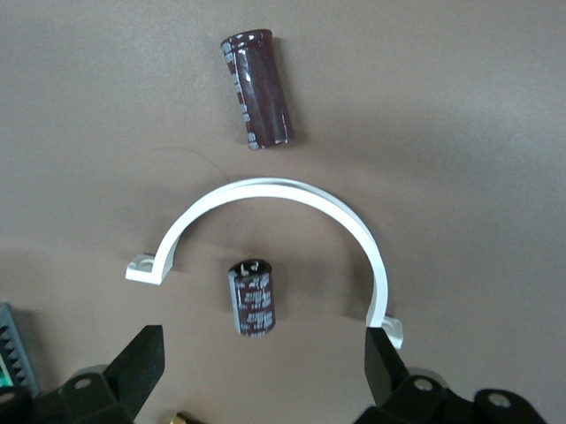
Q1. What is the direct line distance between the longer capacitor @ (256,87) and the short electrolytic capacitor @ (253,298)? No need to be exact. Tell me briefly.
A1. Around 132 millimeters, point to point.

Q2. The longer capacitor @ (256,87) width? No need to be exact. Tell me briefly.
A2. I'd say 25 millimeters.

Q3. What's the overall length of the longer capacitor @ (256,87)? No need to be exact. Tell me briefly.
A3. It's about 61 millimeters long.

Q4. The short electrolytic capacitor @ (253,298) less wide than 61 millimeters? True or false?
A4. true

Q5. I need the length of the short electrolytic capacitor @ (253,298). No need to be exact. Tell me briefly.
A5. It's about 53 millimeters long.

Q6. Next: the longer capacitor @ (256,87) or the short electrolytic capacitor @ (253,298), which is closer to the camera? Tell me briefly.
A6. Going with the longer capacitor.

